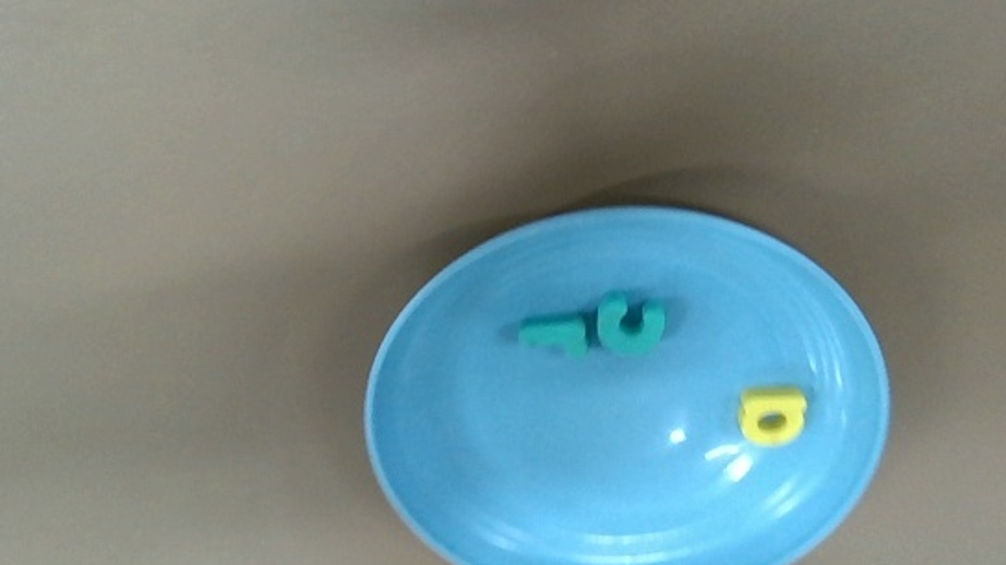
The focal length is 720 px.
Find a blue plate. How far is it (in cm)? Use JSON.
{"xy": [589, 480], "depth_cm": 31.3}
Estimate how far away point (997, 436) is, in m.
0.295
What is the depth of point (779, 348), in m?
0.269
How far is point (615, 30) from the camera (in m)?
0.220
